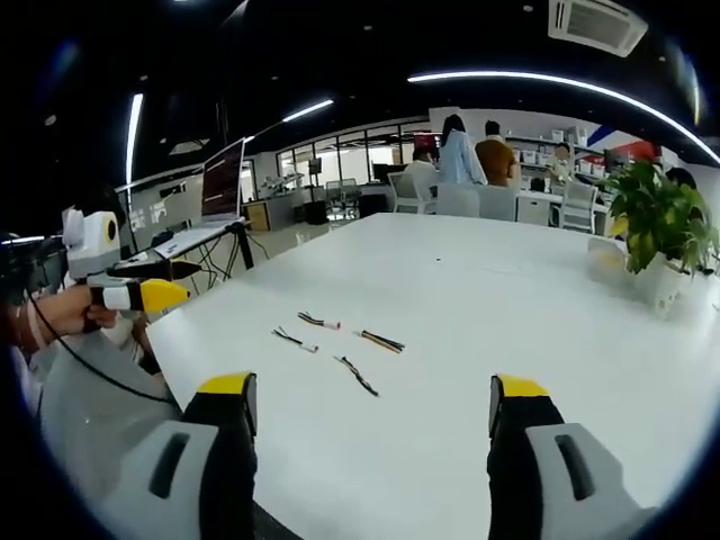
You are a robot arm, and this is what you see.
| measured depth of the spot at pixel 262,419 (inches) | 8 |
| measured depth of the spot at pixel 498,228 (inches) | 34 |
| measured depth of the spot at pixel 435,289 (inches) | 18 |
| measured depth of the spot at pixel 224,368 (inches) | 11 |
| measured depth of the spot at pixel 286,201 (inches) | 190 |
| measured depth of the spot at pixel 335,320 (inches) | 15 |
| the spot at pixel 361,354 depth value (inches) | 12 |
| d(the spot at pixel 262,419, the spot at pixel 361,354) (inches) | 6 |
